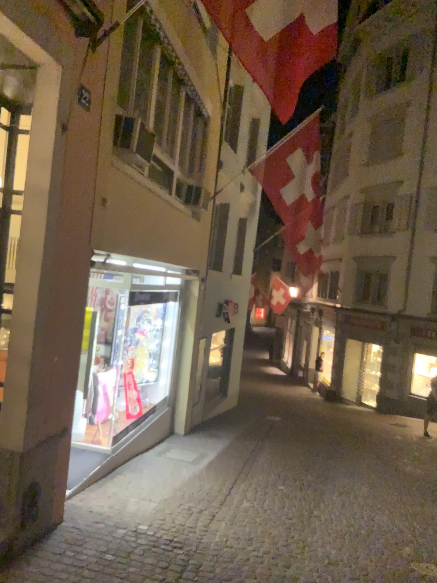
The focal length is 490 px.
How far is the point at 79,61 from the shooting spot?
3.65m

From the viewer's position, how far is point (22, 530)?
3.63 metres

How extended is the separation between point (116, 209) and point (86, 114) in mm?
1076

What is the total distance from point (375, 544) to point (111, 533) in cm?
236

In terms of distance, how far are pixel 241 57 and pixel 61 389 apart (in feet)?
9.58

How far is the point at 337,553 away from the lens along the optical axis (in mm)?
4176

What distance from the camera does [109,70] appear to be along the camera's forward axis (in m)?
4.19

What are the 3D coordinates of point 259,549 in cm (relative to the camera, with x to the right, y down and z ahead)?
(35, 222, 411)

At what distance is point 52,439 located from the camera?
12.7ft

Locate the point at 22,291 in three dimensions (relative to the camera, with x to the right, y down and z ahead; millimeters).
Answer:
(-1425, 47, 3570)

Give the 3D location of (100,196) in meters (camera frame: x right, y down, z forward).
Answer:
(-1.08, -0.82, 4.48)

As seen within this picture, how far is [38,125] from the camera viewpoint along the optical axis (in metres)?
3.55

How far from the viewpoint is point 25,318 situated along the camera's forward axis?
11.7 feet

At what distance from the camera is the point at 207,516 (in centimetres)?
465

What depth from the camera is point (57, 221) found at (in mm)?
3611
